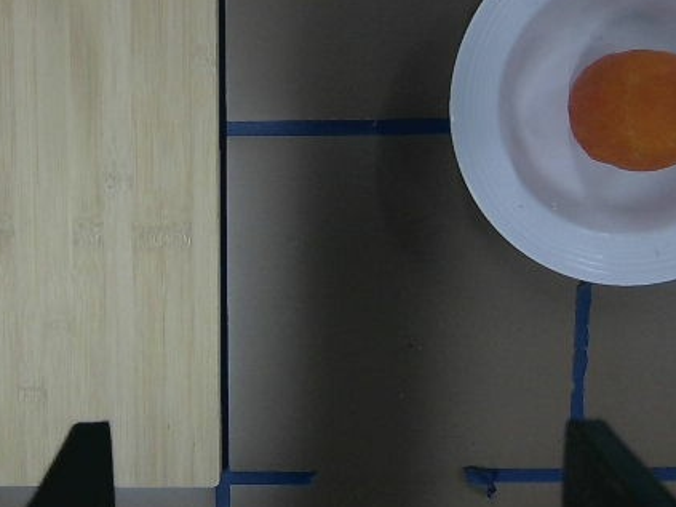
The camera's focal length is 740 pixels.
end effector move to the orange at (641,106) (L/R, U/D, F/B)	right by 18.6 cm, up by 6.6 cm, forward by 25.4 cm
